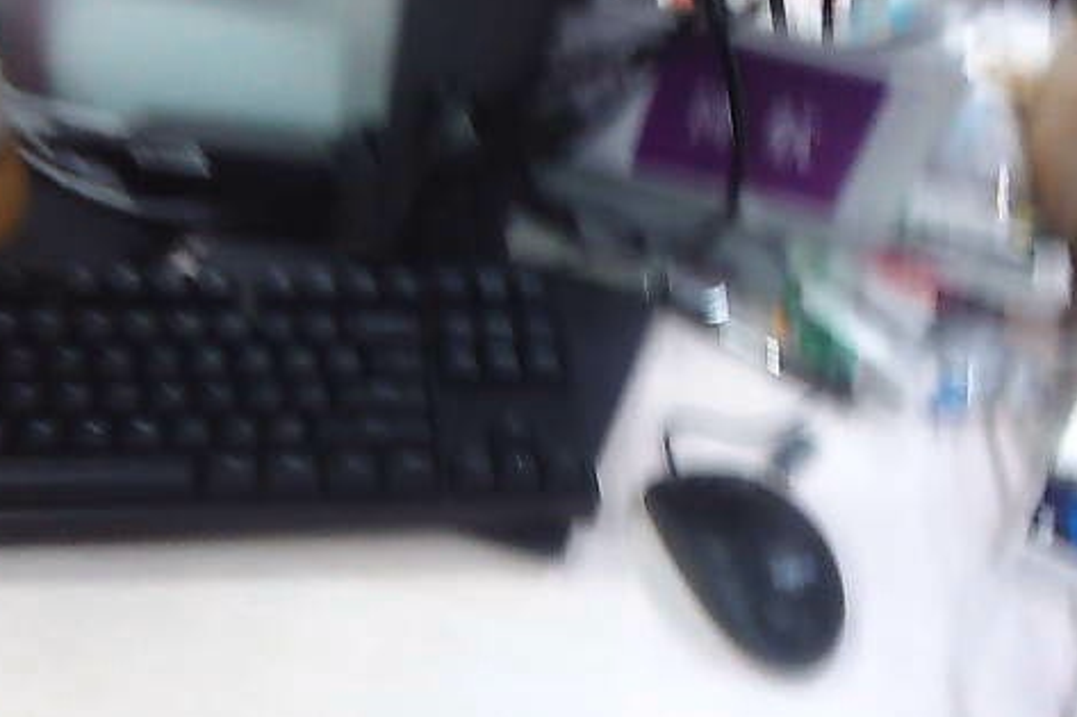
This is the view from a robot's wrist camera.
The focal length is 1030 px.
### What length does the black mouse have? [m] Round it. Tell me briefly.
close to 0.09 meters

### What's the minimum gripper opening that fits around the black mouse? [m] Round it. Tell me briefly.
Something like 0.06 meters.

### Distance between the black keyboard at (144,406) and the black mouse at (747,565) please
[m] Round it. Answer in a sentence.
That's roughly 0.26 meters.

